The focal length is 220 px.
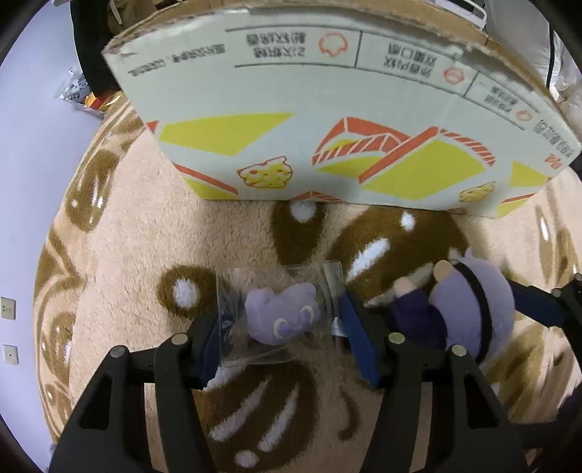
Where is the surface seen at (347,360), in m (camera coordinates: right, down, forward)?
(0.036, 0.074, 0.117)

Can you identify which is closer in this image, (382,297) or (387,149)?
(387,149)

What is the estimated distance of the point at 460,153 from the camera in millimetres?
72

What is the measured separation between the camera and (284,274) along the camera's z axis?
4.71 inches

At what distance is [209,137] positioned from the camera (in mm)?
83

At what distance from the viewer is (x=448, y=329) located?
0.088 metres

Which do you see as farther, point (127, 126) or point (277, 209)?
point (127, 126)

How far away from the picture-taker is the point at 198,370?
61 mm

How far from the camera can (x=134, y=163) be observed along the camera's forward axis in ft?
0.558

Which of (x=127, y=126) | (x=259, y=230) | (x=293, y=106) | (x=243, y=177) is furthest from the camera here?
(x=127, y=126)

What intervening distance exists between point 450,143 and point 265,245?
0.377 feet

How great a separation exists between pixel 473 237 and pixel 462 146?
0.106 meters

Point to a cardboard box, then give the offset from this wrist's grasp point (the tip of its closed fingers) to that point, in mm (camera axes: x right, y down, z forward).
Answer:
(327, 120), offset (15, -76, -59)

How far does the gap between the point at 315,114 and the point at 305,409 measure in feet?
0.511

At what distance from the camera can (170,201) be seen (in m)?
0.149

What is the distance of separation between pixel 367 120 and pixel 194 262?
0.124 metres

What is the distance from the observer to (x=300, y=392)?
11.3 cm

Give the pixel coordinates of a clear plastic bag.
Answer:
(282, 317)

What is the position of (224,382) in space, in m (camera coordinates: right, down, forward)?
(-0.040, 0.092, 0.116)

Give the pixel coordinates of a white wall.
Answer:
[26,164]
